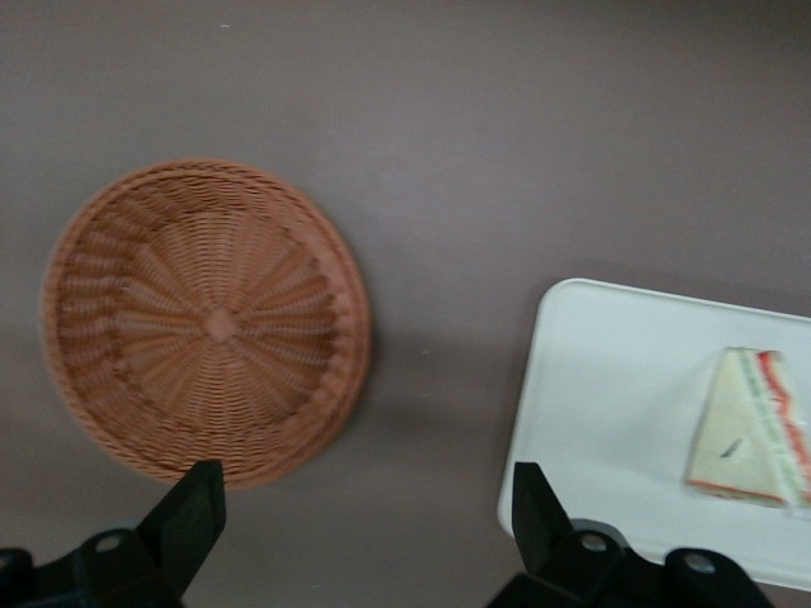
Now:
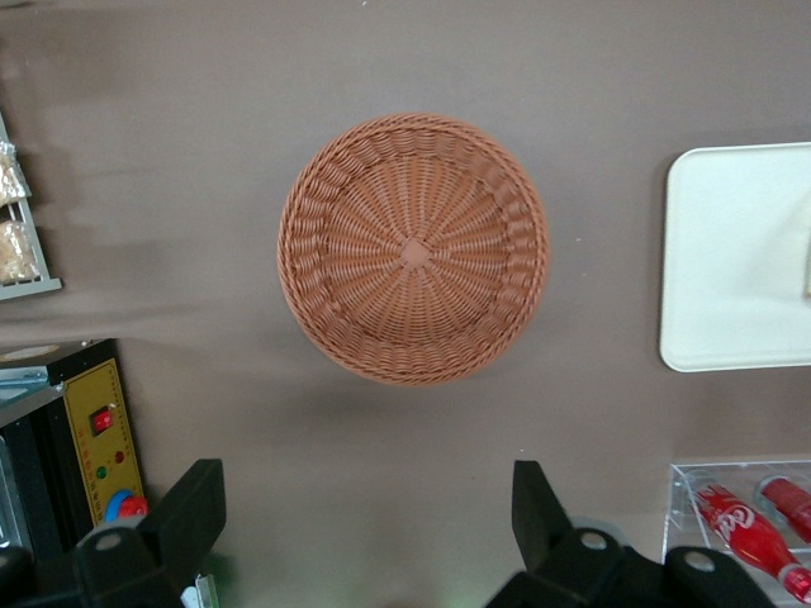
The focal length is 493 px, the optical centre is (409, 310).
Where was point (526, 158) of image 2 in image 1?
[379, 244]
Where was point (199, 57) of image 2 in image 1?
[21, 41]
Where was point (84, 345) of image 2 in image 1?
out of view
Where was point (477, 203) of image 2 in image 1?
[306, 283]
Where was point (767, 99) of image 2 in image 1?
[673, 240]
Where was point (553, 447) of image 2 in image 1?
[353, 592]
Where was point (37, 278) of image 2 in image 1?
out of view
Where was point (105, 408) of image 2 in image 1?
out of view
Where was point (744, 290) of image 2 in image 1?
[613, 458]
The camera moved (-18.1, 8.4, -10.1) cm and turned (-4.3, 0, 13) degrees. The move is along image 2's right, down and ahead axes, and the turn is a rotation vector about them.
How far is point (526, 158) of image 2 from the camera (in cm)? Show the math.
In image 1: (379, 244)
Lens distortion: small
With the camera's turn undone = (379, 244) rotated by (4.3, 0, -13) degrees = (360, 215)
Parallax in x = 360 - 526 = -166 px
Pixels from centre = 360 - 409 = -49 px
Depth = (focal length * move right - pixels from centre * move ahead) / parallax = (493 * (-18.1) - (-49) * (-10.1)) / (-166) = (-8923.3 - 494.9) / (-166) = -9418.2 / (-166) = 56.7 cm
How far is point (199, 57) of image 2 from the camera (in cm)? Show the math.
In image 1: (21, 41)
Lens distortion: small
With the camera's turn undone = (21, 41) rotated by (4.3, 0, -13) degrees = (-51, 91)
Parallax in x = -51 - 199 = -250 px
Pixels from centre = -51 - 409 = -460 px
Depth = (focal length * move right - pixels from centre * move ahead) / parallax = (493 * (-18.1) - (-460) * (-10.1)) / (-250) = (-8923.3 - 4646) / (-250) = -13569.3 / (-250) = 54.3 cm
